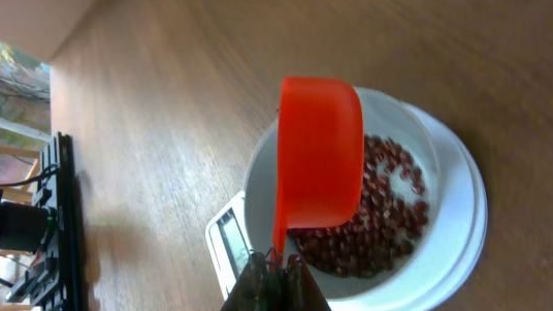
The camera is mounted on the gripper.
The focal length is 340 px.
<question>what depth is point (214,282) at
[centimeters] Format: JSON</question>
<answer>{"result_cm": 32.1}</answer>
<question>How much more remote from the camera is point (512,271) than point (424,135), in centimeters? Format: JSON</question>
<answer>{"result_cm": 3.1}</answer>
<question>Where along the depth axis is point (532,142), counting from the camera, in centimeters? Format: JSON</question>
<answer>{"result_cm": 21.2}</answer>
<question>What is the Euclidean distance between point (34,138) and point (512,271), in centimeters? Format: JSON</question>
<answer>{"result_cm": 268.9}</answer>
